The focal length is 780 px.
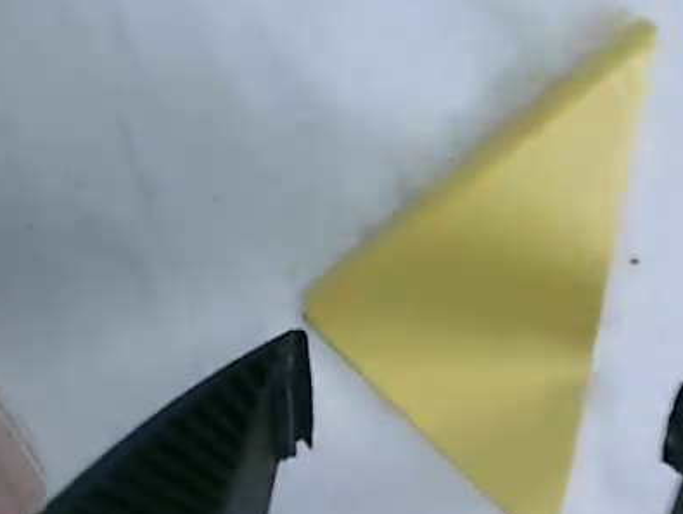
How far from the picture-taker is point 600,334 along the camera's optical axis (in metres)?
0.151

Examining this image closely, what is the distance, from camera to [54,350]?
15.9 cm

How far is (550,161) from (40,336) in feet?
0.340

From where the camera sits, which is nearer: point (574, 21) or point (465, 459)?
point (574, 21)

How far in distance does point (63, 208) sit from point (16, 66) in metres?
0.026

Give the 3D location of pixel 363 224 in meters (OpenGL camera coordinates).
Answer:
(0.004, 0.006, -0.142)

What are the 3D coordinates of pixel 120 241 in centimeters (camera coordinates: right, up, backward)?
(-4.1, 0.3, -14.6)

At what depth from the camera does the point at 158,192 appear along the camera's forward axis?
0.462ft

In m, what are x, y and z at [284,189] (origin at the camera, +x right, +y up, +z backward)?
(-0.010, 0.012, -0.140)

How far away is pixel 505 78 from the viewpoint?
0.427ft

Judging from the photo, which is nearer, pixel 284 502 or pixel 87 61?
pixel 87 61

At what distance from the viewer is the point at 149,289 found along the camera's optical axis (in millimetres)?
152

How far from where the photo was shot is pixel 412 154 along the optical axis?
136 mm

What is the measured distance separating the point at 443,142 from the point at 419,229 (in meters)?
0.016

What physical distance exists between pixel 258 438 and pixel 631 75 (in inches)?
3.22

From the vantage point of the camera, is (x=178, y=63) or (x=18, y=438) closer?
(x=178, y=63)

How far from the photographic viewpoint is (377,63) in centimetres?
13.0

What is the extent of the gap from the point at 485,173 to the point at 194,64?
2.07 inches

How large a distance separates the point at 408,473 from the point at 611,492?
0.143 ft

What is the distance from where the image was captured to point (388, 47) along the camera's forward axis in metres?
0.129

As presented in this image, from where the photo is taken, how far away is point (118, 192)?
141 millimetres
